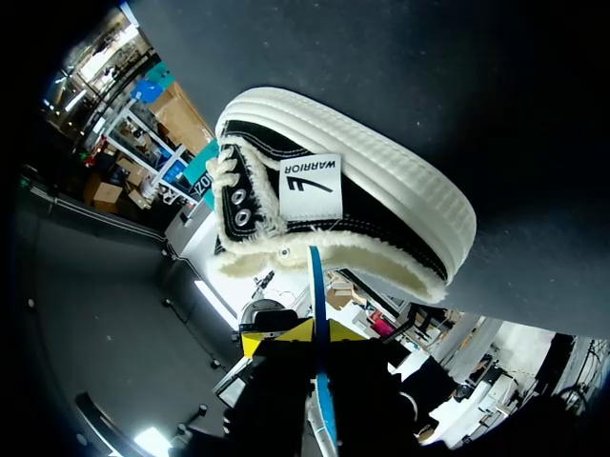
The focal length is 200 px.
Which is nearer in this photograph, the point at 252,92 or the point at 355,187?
the point at 355,187

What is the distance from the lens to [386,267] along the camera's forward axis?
0.455 feet

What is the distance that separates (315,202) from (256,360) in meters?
0.08

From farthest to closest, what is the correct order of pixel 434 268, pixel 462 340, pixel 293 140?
pixel 462 340, pixel 293 140, pixel 434 268

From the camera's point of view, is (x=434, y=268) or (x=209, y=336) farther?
(x=209, y=336)

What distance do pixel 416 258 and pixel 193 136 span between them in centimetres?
96.4

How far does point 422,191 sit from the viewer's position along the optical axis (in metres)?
0.09

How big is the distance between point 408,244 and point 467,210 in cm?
4.2

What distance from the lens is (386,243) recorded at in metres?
0.09

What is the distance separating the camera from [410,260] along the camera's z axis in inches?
3.46

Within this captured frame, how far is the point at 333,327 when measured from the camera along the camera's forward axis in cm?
9.1

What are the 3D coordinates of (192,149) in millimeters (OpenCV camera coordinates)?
(-585, -433, 726)

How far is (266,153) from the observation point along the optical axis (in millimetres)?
121

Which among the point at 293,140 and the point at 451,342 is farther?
the point at 451,342

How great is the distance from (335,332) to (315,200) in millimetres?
66

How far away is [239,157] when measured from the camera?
0.13m

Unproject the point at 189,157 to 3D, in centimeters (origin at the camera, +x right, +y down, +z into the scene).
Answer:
(-185.2, -123.0, 226.4)

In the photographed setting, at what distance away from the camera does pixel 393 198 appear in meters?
0.09

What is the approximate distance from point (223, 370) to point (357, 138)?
3.81m

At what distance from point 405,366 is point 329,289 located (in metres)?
2.42

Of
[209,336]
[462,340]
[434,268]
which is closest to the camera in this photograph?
[434,268]

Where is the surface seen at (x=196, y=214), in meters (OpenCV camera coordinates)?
(-2.332, -0.543, 3.342)

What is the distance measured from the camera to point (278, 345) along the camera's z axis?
0.07 m
